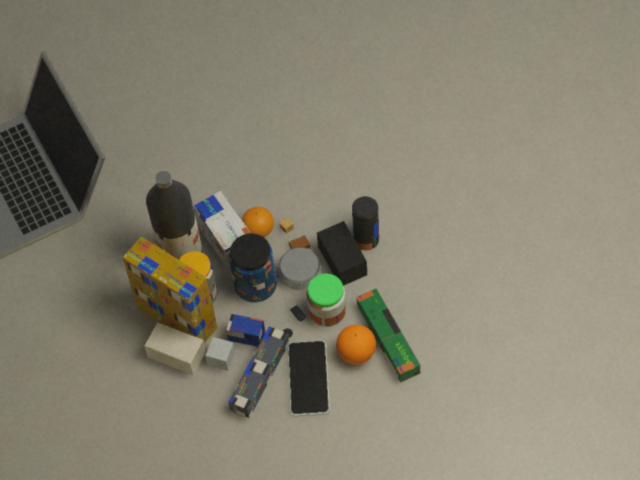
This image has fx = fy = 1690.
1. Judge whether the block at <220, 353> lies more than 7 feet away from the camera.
yes
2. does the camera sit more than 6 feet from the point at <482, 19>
yes
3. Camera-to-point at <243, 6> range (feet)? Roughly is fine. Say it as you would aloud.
twelve feet
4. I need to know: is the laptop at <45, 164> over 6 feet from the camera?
yes
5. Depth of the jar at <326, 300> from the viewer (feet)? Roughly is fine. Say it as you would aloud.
eleven feet
